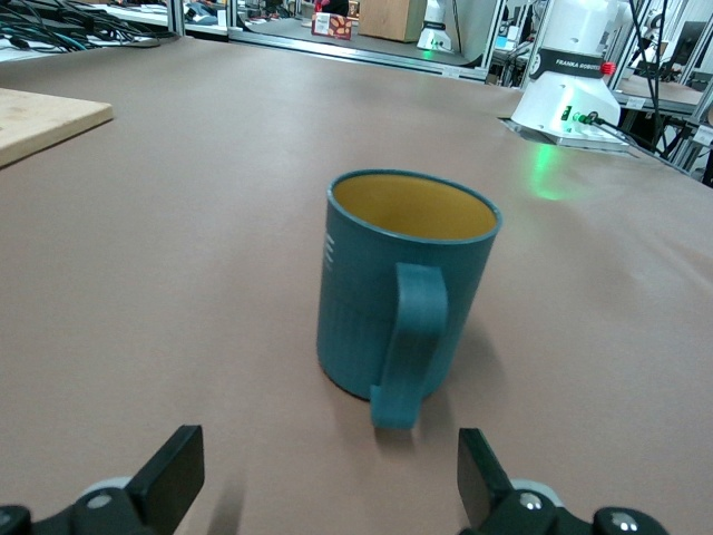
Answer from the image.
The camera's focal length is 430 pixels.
* **pixel <552, 79> distance from viewpoint:** 30.3 in
* **pixel <410, 456> distance from viewpoint:** 7.4 in
* **pixel <184, 158> distance from viewpoint:** 18.2 in
* **pixel <605, 91> distance from viewpoint:** 30.6 in
* **pixel <458, 315> distance from viewpoint:** 7.6 in
